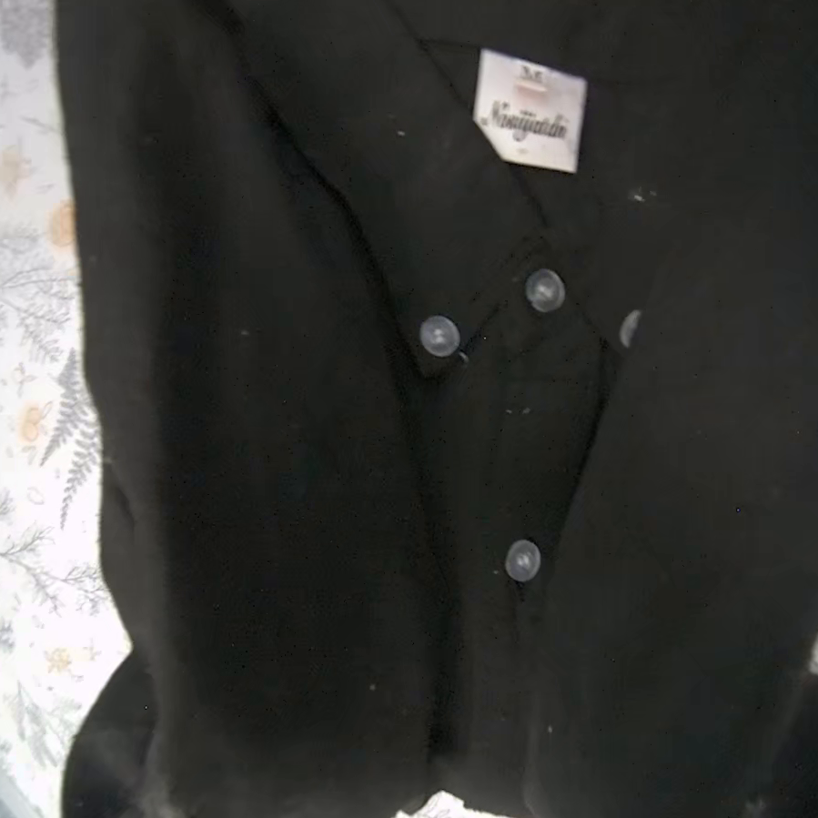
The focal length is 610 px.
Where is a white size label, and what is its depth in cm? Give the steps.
Pixel: (529, 109)
Edge pixels: (475, 102), (582, 120)
Span in pixels = √((582 - 475)² + (120 - 102)²) = 109 px
Actual span ≈ 3.3 cm
Distance = focal length × actual span / span in pixels = 610 × 3.3 / 109 = 18.5 cm
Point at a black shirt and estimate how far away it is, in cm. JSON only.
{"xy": [486, 499], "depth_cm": 18.1}
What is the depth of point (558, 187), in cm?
18.4
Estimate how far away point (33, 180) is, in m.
0.270
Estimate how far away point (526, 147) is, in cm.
18.4
